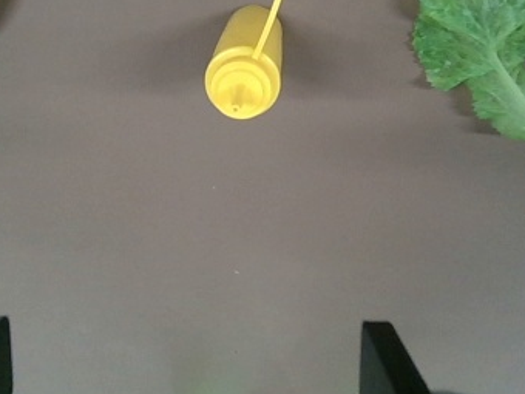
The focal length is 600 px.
If a person described the lettuce leaf as being to the left of the yellow squeeze bottle at (x=241, y=73) here, did they make an error?
yes
Which way, left or right, would the yellow squeeze bottle at (x=241, y=73) travel in the picture if someone kicked it straight at the lettuce leaf?
right
